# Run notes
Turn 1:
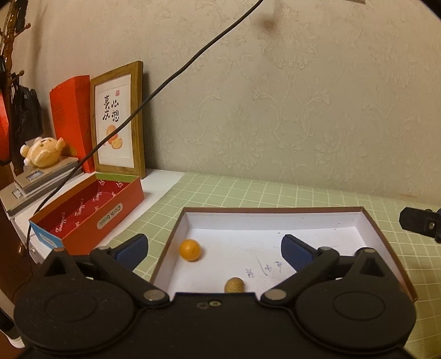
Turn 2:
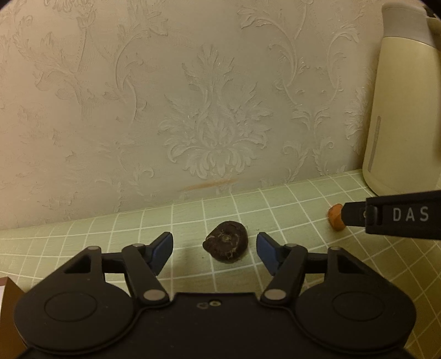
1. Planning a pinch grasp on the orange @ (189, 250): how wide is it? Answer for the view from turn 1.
3.5 cm or so.
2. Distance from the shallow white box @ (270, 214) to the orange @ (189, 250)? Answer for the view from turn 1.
14.3 cm or so.
